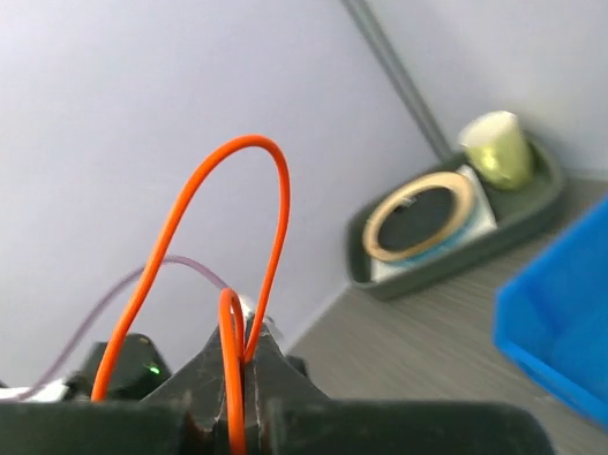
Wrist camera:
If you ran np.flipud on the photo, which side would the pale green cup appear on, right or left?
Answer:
right
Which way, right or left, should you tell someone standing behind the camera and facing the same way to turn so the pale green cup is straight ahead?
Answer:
right
